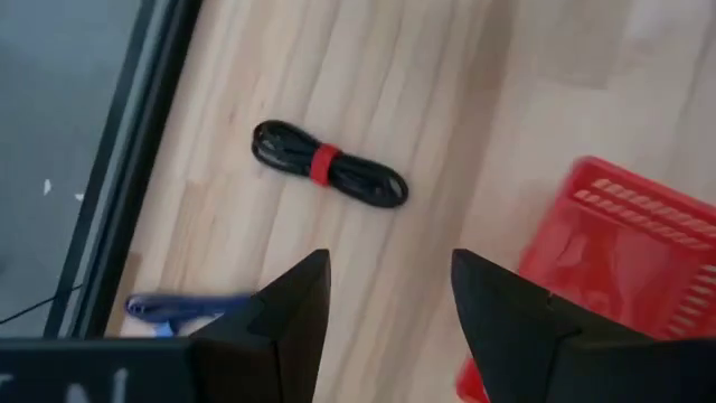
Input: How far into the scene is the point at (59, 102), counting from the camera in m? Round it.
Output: Somewhere near 1.47 m.
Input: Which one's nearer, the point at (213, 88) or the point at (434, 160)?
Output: The point at (434, 160).
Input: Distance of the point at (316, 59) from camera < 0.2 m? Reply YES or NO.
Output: NO
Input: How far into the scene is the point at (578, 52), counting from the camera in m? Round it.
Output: The camera is 0.25 m from the point at (578, 52).
